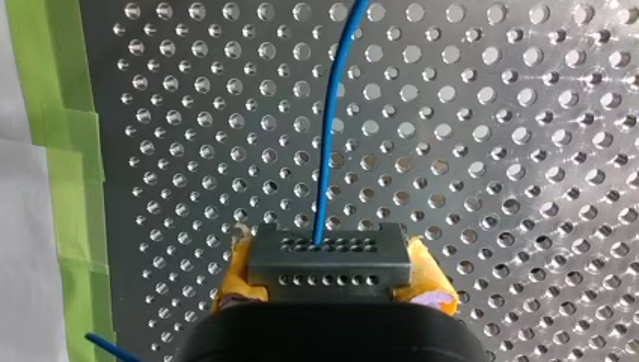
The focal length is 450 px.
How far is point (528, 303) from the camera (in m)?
0.275
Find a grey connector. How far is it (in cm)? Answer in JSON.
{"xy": [330, 252], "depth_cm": 12.8}
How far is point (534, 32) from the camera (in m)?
0.227
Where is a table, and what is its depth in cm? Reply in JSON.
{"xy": [528, 113], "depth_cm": 23.9}
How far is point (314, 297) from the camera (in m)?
0.128
